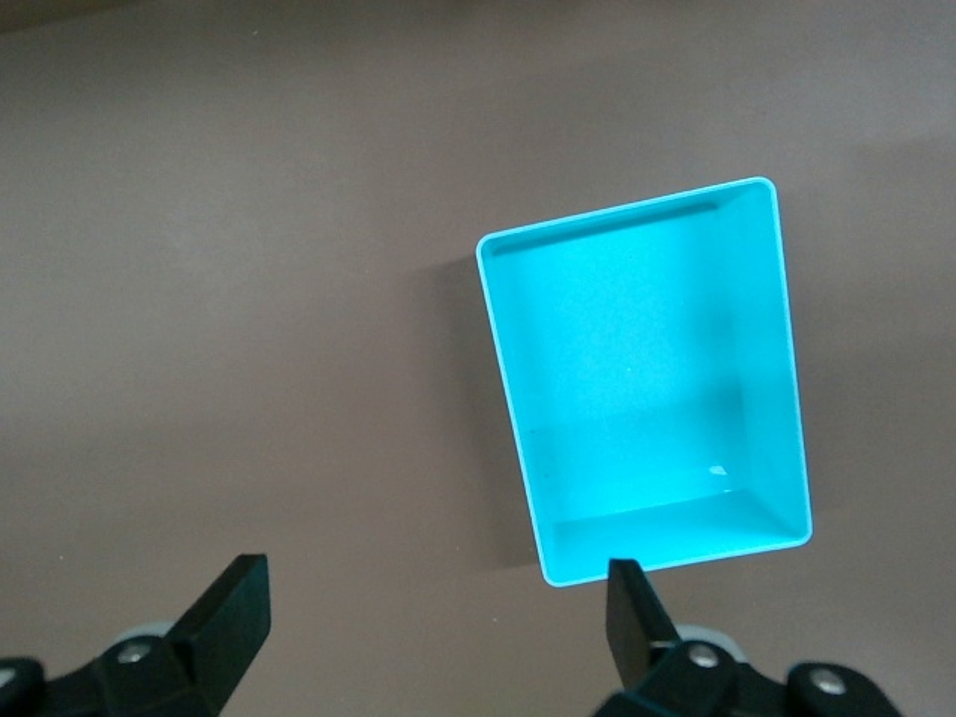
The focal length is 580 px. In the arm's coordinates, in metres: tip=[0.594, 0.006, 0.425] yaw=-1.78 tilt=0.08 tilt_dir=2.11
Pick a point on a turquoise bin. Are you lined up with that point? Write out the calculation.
Turquoise bin: pixel (638, 314)
Where the gripper would land: (490, 349)
Gap right in the picture ≈ 0.147 m
Gap up in the picture ≈ 0.034 m
Picture right, in the arm's axes = (cos(yaw), sin(yaw)) = (cos(-1.78), sin(-1.78)) = (-0.208, -0.978)
Picture up, in the arm's axes = (-sin(yaw), cos(yaw)) = (0.978, -0.208)
Move = gap right * picture right + gap up * picture up = 0.147 * (-0.208, -0.978) + 0.034 * (0.978, -0.208) = (0.003, -0.151) m
Target = tip + move = (0.594, 0.006) + (0.003, -0.151) = (0.597, -0.145) m
Distance to move = sqrt(0.003^2 + (-0.151)^2) = 0.151 m
Lined up (within 0.02 m)? 0.151 >= 0.02, so no
